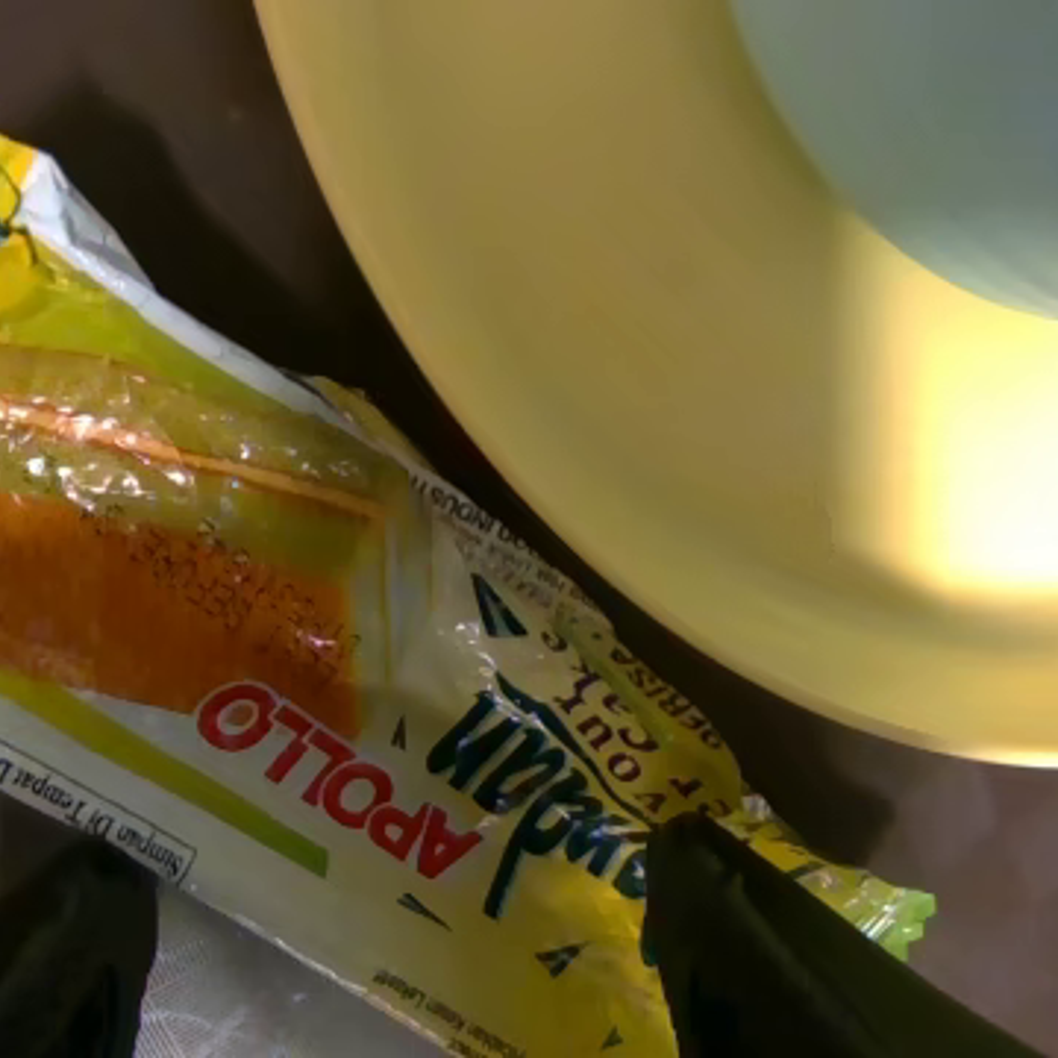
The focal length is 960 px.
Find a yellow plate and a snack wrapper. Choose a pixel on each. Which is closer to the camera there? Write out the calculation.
Yellow plate: pixel (956, 504), depth ≈ 11.1 cm
Snack wrapper: pixel (95, 548), depth ≈ 8.1 cm
Compare the depths: 8.1 < 11.1
Closer to the camera: snack wrapper
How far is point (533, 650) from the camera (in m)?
0.09
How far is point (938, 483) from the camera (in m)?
0.11
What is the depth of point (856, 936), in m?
0.07
